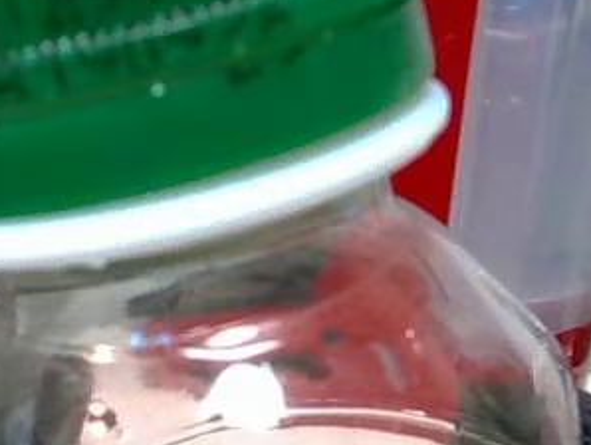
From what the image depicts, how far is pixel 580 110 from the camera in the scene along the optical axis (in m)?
0.397

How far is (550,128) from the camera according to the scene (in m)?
0.394

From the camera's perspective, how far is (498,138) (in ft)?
1.290

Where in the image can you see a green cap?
(133, 4)

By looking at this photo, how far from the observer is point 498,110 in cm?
39.1

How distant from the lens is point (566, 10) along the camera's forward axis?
0.384 meters
